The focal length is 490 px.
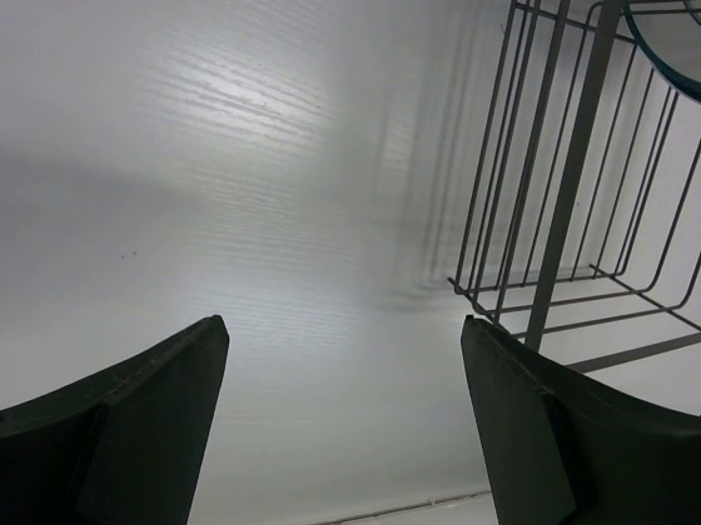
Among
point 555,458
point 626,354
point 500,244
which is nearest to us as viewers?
point 555,458

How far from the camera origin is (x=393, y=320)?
0.366 metres

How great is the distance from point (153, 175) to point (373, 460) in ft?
0.939

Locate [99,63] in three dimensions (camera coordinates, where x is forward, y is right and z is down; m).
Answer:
(0.228, -0.116, -0.092)

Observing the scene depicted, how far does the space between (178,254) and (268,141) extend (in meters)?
0.080

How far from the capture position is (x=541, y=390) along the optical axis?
0.286 ft

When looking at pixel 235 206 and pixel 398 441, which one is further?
pixel 398 441

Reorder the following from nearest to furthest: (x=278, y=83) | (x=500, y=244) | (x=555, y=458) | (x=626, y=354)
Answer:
1. (x=555, y=458)
2. (x=278, y=83)
3. (x=500, y=244)
4. (x=626, y=354)

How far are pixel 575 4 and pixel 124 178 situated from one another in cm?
32.1

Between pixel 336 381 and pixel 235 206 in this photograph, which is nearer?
pixel 235 206

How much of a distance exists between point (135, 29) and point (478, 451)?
44.4 cm

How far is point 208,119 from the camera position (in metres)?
0.258

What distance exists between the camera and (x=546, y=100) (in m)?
0.362

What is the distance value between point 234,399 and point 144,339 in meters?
0.075

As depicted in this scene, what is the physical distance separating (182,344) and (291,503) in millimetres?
308

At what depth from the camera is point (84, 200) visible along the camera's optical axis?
9.59 inches

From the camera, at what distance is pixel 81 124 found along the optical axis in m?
0.233

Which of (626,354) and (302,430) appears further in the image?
(626,354)

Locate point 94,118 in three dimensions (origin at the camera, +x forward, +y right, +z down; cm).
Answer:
(23.4, -12.1, -6.8)

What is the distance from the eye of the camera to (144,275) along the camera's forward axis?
0.882ft

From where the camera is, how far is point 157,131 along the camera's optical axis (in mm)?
248

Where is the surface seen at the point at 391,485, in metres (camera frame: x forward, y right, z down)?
(0.428, 0.036, 0.197)

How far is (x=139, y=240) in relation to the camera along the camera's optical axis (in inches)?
10.30
